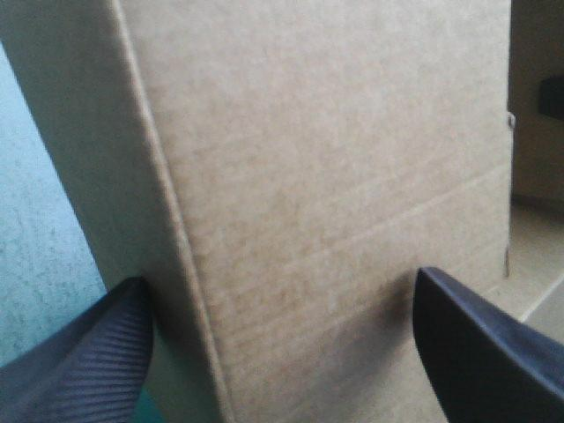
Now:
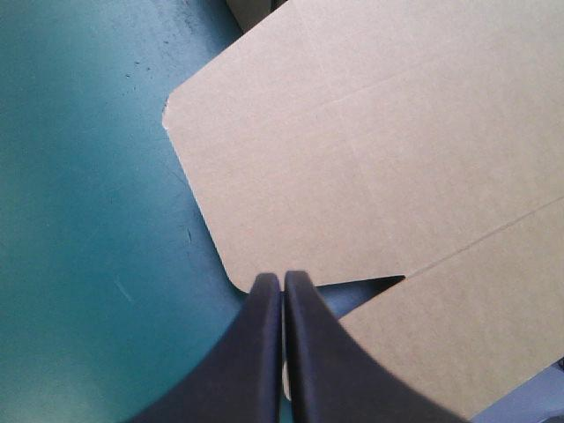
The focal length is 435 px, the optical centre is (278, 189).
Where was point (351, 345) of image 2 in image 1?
on the gripper
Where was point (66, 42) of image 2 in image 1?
out of view
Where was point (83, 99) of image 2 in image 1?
out of view
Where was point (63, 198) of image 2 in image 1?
out of view
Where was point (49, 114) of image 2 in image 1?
out of view
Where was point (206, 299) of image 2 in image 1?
out of view
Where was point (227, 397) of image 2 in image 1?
on the gripper
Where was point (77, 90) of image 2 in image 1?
out of view
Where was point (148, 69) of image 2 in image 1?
out of view
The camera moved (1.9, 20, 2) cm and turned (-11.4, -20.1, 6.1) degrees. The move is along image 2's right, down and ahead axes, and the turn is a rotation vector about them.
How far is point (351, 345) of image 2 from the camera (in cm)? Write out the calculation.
In image 1: it moves with the camera, so can't triangulate
Estimated depth ≈ 8.1 cm
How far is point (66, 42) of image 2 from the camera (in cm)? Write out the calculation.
In image 1: out of view, so can't triangulate
Estimated depth ≈ 35.0 cm
